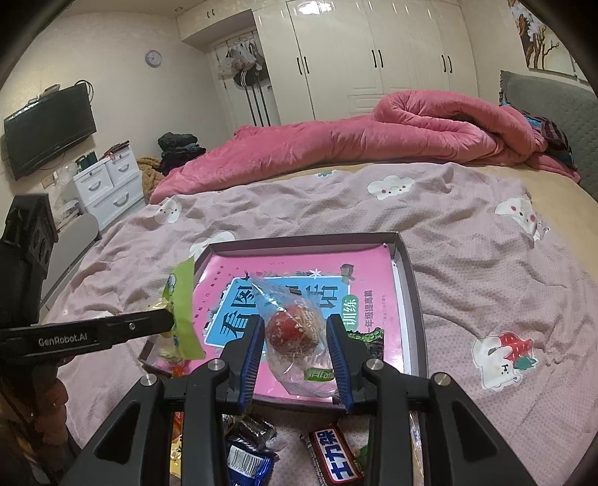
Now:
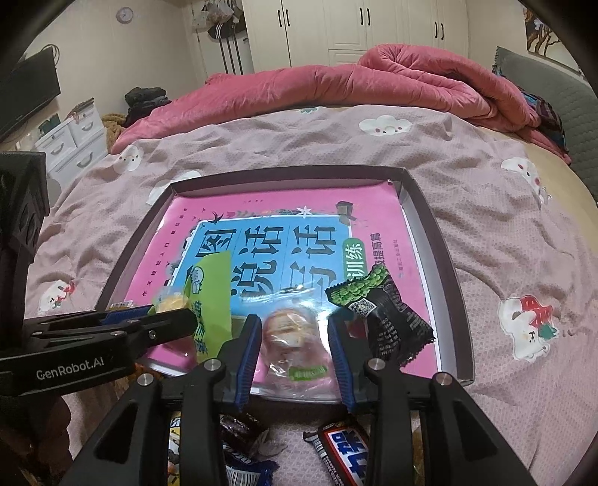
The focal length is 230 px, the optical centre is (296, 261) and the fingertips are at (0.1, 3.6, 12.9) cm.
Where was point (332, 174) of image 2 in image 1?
[339, 241]
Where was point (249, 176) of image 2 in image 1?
[274, 242]
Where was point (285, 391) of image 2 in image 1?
[287, 398]
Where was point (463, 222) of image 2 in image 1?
[443, 276]
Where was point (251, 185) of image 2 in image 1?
[275, 250]
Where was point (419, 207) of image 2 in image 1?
[406, 267]
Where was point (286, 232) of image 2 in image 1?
[300, 290]
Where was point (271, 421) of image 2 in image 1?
[278, 425]
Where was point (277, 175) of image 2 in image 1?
[296, 242]
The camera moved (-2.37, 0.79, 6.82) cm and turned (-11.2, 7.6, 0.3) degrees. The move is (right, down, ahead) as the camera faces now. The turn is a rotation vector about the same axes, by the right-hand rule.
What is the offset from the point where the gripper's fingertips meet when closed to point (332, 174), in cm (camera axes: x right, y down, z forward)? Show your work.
Same point in image 1: (339, 241)
Lens distortion: too large to triangulate
Depth ≈ 24.6 cm
Right of the camera ≈ 4.1 cm
Down from the camera ≈ -9.9 cm
From the fingertips = (right, down, depth) - fingertips = (4.1, -9.9, 24.6) - (0.1, 3.6, 12.9) = (4.0, -13.5, 11.7) cm
Would closing now pinch that exact spot? no
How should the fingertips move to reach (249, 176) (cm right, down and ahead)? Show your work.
Same point in image 1: (274, 242)
Lens distortion: too large to triangulate
Depth ≈ 25.9 cm
Right of the camera ≈ -5.7 cm
Down from the camera ≈ -10.2 cm
From the fingertips = (right, down, depth) - fingertips = (-5.7, -10.2, 25.9) - (0.1, 3.6, 12.9) = (-5.8, -13.8, 13.0) cm
Would closing now pinch that exact spot? no
